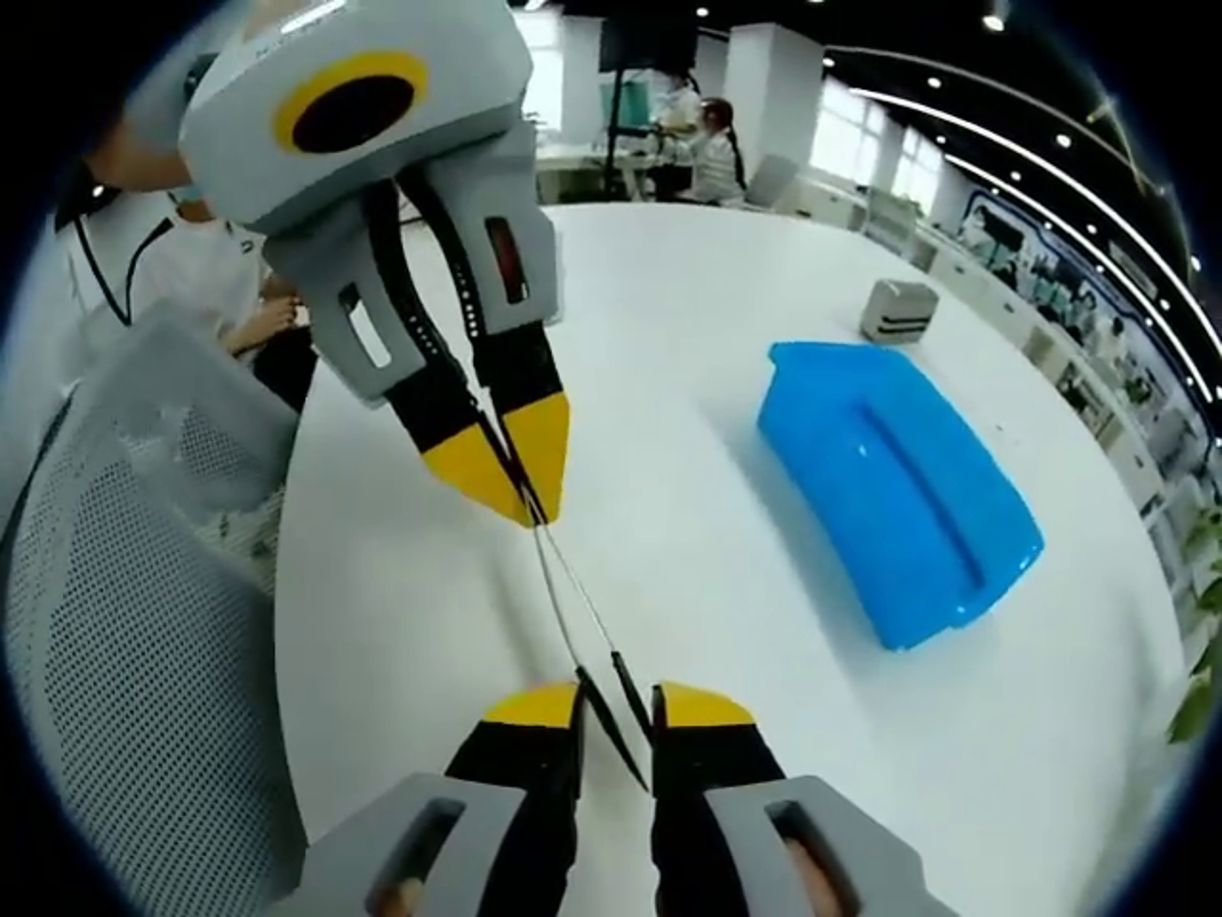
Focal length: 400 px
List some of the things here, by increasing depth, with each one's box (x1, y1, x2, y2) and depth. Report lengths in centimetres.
- blue plastic tray: [760, 342, 1044, 650], 18.5 cm
- small gray box: [861, 281, 938, 346], 29.7 cm
- gray mesh chair: [739, 155, 800, 212], 158.8 cm
- gray mesh chair: [861, 187, 918, 258], 175.9 cm

